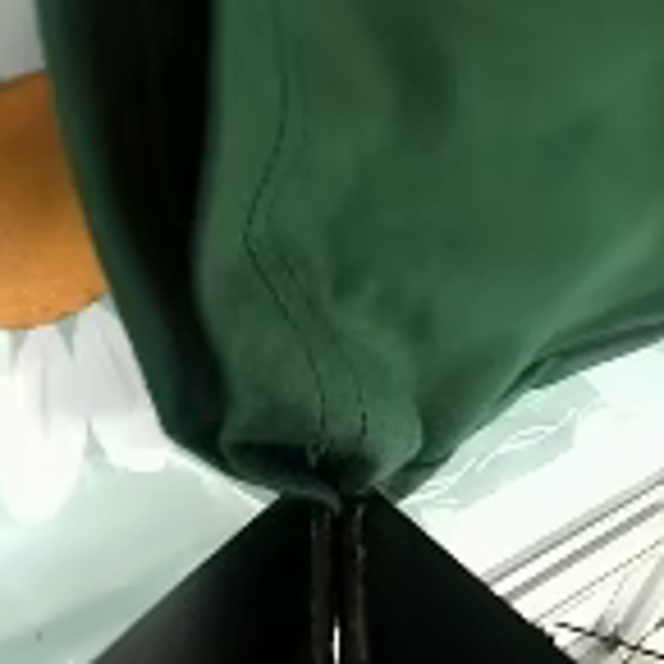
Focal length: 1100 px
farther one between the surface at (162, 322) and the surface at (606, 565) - the surface at (606, 565)
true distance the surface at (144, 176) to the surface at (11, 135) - 2.0cm
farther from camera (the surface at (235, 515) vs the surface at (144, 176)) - the surface at (235, 515)
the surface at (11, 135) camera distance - 12.7cm
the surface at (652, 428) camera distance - 33.2cm
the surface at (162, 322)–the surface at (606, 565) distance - 26.7cm
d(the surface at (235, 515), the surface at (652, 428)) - 16.6cm
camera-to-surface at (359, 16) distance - 14.9cm
